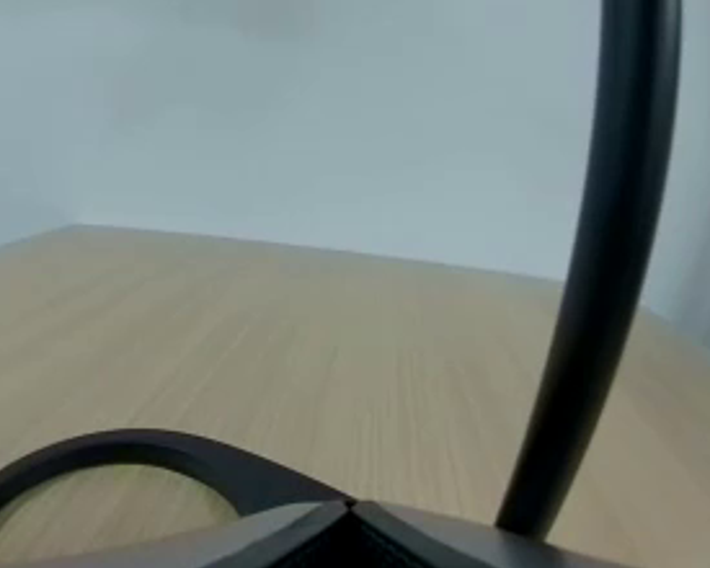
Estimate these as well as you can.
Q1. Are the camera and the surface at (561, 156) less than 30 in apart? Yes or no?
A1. yes

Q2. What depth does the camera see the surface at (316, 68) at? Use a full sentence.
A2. The image puts the surface at (316, 68) at a depth of 18.7 in.

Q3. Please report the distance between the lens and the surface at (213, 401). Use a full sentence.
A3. From where the picture was taken, the surface at (213, 401) is about 6.7 in away.

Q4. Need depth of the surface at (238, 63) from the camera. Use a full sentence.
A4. Measured from the camera, the surface at (238, 63) is 18.8 in away.

